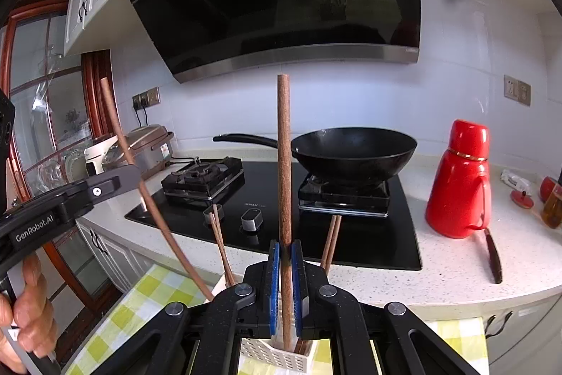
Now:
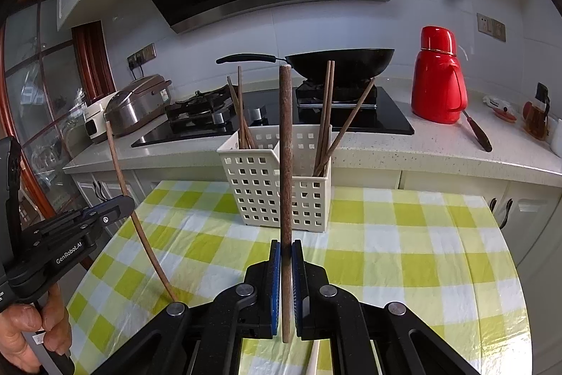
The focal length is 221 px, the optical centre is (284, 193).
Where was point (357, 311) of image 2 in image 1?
on the gripper
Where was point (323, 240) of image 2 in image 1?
out of view
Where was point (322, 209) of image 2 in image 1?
[304, 366]
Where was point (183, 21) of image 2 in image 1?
[188, 71]
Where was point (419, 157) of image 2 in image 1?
[419, 308]
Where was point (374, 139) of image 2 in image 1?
[375, 282]
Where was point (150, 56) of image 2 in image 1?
[154, 101]
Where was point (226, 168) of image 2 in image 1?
hidden
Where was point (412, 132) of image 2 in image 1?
[419, 266]
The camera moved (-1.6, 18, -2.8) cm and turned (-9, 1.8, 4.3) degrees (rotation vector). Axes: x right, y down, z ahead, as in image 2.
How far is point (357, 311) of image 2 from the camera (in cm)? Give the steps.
Match in image 1: it moves with the camera, so can't triangulate
Estimated depth ≈ 6.6 cm
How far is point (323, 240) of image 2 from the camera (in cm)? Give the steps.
Match in image 1: out of view, so can't triangulate
Estimated depth ≈ 33.1 cm
